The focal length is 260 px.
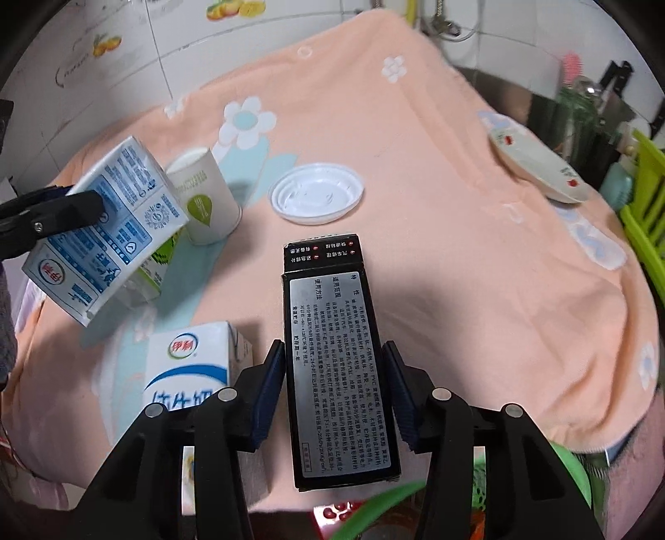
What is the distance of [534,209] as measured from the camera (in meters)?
0.216

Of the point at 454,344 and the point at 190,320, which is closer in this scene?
the point at 454,344

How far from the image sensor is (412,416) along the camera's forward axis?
7.1cm

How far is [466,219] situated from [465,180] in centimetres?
6.9

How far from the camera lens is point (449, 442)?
0.055 metres

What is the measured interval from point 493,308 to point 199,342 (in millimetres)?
200

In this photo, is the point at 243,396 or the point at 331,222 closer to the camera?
the point at 243,396

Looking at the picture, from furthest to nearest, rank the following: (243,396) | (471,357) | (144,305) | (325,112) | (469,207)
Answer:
(325,112), (469,207), (144,305), (471,357), (243,396)

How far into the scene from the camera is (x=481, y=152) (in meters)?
0.272

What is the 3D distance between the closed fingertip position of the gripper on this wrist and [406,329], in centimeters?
6.2

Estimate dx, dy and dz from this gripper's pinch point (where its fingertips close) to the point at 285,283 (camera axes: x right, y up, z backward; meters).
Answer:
(-0.025, 0.036, 0.000)

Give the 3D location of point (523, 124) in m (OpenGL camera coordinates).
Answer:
(0.376, 0.310, -0.320)

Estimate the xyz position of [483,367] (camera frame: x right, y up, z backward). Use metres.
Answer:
(0.100, -0.056, -0.141)

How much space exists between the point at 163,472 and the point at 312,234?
20.9cm

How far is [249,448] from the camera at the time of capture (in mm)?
65

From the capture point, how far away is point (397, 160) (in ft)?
0.927

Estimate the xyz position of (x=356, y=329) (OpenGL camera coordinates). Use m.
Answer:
(0.011, -0.021, -0.113)

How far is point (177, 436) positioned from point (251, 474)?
0.065m

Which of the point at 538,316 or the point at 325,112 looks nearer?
the point at 538,316

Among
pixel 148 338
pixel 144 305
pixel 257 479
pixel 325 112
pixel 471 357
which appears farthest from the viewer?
pixel 325 112

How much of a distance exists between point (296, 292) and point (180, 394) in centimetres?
8.7

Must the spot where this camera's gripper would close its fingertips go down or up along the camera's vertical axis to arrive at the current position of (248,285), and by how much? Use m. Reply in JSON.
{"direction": "up", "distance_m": 0.034}

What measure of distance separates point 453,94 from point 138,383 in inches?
20.07

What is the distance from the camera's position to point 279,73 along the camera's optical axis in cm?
30.8

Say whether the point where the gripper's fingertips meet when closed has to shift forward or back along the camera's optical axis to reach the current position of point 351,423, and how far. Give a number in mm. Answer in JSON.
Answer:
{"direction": "back", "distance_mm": 39}

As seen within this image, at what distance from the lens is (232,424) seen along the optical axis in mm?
67

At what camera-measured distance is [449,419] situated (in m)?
0.064
